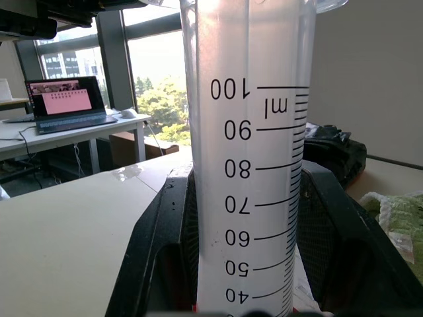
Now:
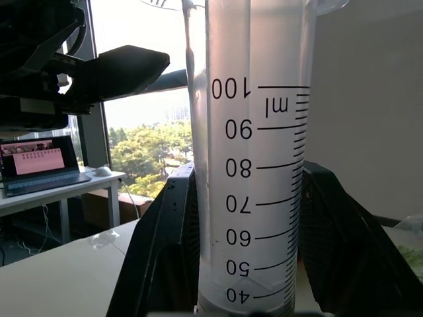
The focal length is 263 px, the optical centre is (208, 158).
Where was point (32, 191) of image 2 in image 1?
[61, 130]
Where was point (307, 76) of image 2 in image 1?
on the gripper
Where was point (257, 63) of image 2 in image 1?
moved
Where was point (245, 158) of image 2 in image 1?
moved
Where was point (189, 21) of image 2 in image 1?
moved
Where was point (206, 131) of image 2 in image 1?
moved
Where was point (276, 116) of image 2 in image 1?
moved
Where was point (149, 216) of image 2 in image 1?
on the gripper
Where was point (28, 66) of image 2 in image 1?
out of view
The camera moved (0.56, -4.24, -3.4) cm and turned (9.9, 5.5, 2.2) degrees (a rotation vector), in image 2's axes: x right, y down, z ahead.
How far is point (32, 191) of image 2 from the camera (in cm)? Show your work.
Match in image 1: (61, 130)
Lens distortion: small
Corrected for the turn = (61, 130) rotated by (-9.9, -5.5, -2.2) degrees = (26, 182)
Shift in y = 182 − 191 = -9 px, too small to triangulate
Estimated depth ≈ 98.9 cm
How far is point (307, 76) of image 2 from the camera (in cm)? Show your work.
Match in image 1: it moves with the camera, so can't triangulate
Estimated depth ≈ 6.7 cm
